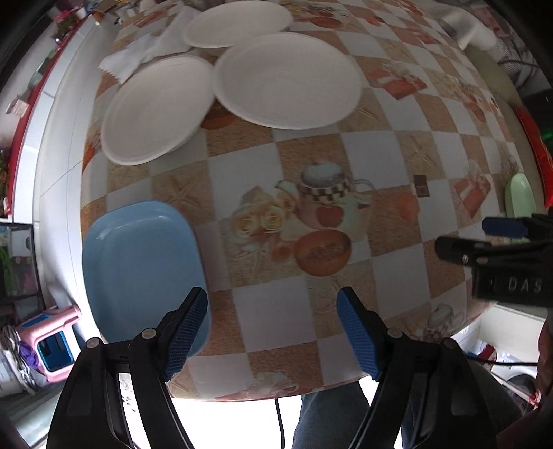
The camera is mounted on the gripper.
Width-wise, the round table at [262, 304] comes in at 6.8 centimetres.
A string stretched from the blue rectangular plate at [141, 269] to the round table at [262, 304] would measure 12.6 centimetres.
